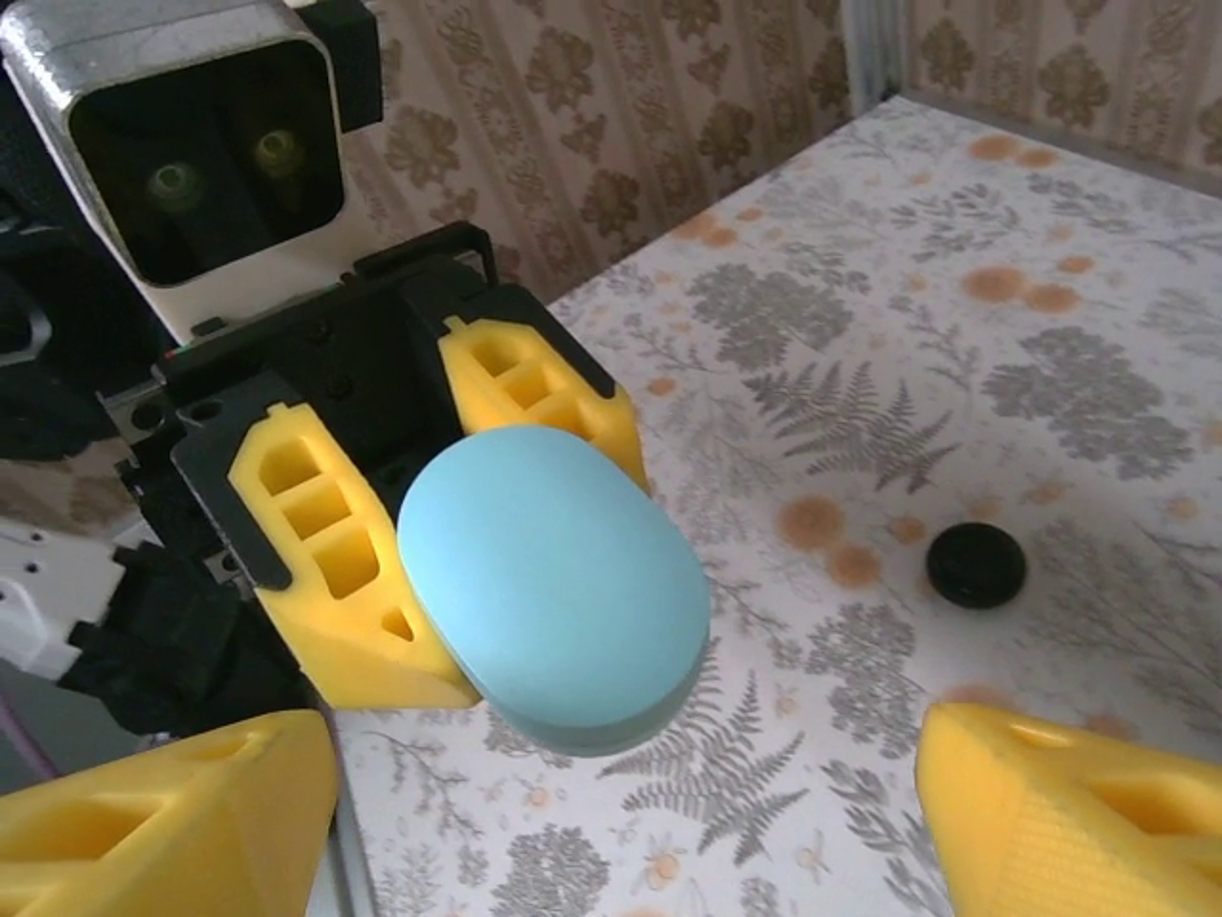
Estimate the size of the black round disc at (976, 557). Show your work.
Actual size ≈ 4.6 cm
Endpoints: (976, 524), (976, 608)
Size in pixels = 608 - 524 = 84 px
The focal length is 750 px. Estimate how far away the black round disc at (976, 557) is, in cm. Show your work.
Depth = focal length * actual size / size in pixels = 750 * 4.6 / 84 = 41.1 cm
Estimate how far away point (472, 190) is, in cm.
69.0
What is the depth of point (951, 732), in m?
0.083
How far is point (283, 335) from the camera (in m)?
0.159
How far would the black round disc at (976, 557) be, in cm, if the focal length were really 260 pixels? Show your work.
Depth = focal length * actual size / size in pixels = 260 * 4.6 / 84 = 14.2 cm
